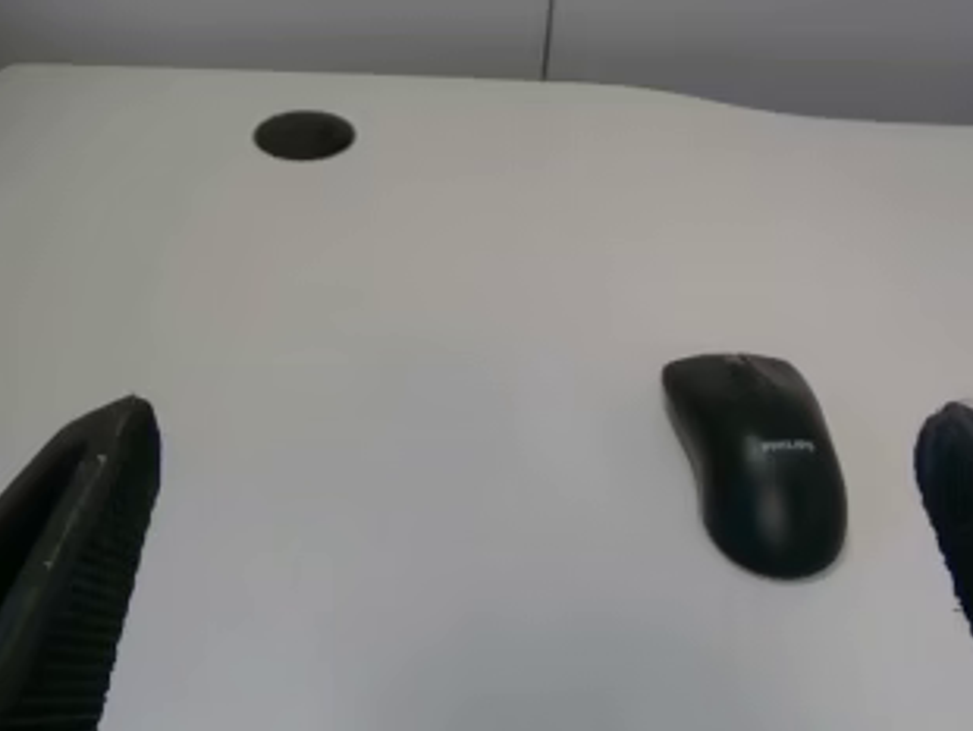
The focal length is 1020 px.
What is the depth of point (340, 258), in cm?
51.0
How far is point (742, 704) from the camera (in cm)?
33.8
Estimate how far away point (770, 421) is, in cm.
38.8
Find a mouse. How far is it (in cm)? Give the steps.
Pixel: (754, 459)
Edges: (697, 483), (831, 441)
Size in the image = sqrt((831 - 697)^2 + (483 - 441)^2) = 140 px
True size: about 5.2 cm
Depth = focal length * true size / size in the image = 1020 * 5.2 / 140 = 37.9 cm
